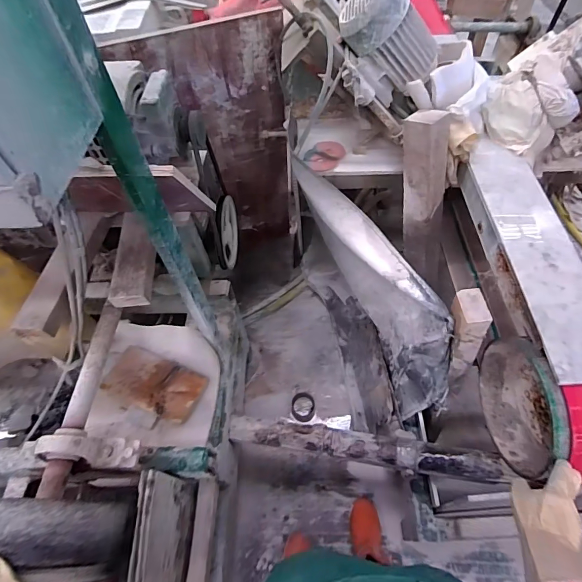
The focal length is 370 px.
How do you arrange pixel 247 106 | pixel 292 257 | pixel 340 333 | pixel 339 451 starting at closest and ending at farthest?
pixel 339 451
pixel 247 106
pixel 340 333
pixel 292 257

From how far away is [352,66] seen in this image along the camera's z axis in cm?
77.2

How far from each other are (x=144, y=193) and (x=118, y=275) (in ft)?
0.971

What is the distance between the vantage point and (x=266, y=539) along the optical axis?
112.6cm

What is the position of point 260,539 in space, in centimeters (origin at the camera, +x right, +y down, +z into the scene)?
(-8.0, 70.1, 112.8)

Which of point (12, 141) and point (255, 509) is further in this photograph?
point (255, 509)

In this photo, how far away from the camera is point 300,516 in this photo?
114.9 cm

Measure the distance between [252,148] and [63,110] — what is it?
93.6cm

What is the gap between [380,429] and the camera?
1.192 metres

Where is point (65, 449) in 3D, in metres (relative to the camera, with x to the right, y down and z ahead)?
(-0.380, 0.267, 0.687)

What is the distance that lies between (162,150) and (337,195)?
428 mm

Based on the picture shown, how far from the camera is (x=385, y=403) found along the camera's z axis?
45.64 inches

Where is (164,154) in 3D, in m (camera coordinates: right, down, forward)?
(-0.262, -0.289, 0.777)

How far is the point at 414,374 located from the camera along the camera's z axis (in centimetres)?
96.8

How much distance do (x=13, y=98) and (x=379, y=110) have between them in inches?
29.83

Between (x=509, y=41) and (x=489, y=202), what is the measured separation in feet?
5.045

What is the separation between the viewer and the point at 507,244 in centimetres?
74.4

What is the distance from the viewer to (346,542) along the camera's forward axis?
3.679ft

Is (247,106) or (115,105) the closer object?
(115,105)

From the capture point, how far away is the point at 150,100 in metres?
0.690

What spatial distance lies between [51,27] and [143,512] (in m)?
0.707

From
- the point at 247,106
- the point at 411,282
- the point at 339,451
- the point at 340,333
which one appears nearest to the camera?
the point at 411,282

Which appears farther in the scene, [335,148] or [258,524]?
[258,524]
